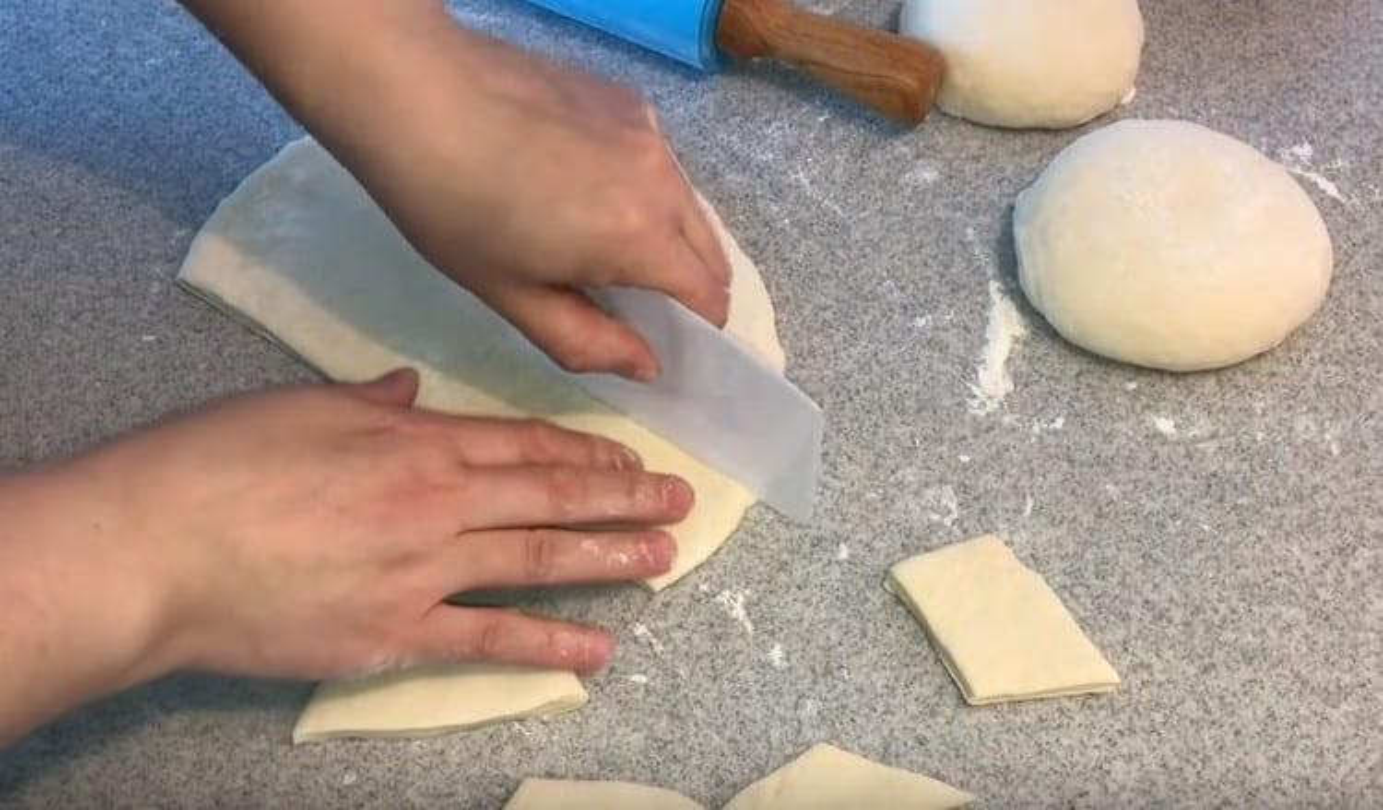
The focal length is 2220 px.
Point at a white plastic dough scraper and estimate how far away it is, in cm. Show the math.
Pixel: (718, 403)
Edge pixels: (594, 296), (815, 486)
Size in the image = sqrt((815 - 594)^2 + (486 - 296)^2) = 291 px
Physical size ≈ 10.0 cm
Depth = focal length * physical size / size in the image = 2220 * 10.0 / 291 = 76.3 cm
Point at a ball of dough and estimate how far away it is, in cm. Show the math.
Pixel: (1170, 246)
Edge pixels: (1015, 224), (1332, 268)
Size in the image = sqrt((1332 - 1015)^2 + (268 - 224)^2) = 320 px
Physical size ≈ 11.6 cm
Depth = focal length * physical size / size in the image = 2220 * 11.6 / 320 = 80.5 cm
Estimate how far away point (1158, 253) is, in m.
0.793
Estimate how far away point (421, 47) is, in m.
0.703
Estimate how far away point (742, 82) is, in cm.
90.8
